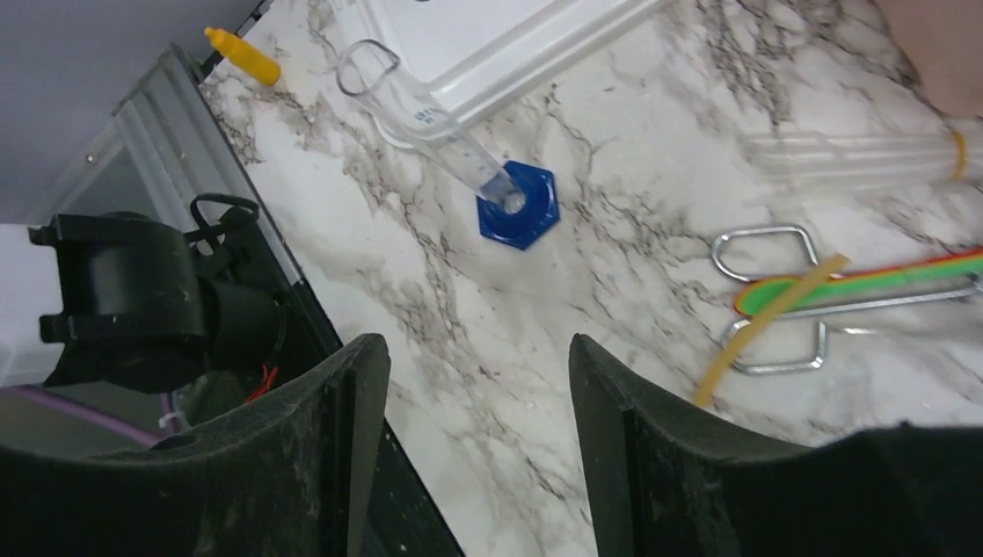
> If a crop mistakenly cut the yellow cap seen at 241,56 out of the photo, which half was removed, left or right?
left
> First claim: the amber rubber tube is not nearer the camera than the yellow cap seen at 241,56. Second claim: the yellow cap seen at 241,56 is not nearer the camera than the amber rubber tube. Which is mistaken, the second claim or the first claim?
the first claim
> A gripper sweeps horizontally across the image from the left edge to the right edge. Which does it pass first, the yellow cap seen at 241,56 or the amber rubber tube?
the yellow cap
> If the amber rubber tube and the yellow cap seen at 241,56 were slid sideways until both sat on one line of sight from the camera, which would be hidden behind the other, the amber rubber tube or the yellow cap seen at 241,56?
the yellow cap
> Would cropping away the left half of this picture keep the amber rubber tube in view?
yes
